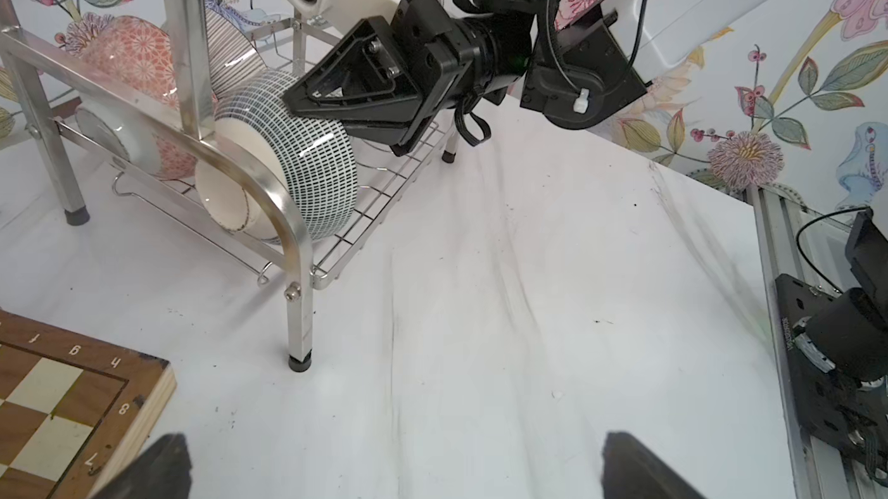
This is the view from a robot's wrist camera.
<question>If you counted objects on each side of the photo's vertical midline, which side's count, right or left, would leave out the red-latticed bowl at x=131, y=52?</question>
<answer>right</answer>
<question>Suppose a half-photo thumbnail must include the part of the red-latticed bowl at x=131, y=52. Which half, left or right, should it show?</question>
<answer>left</answer>
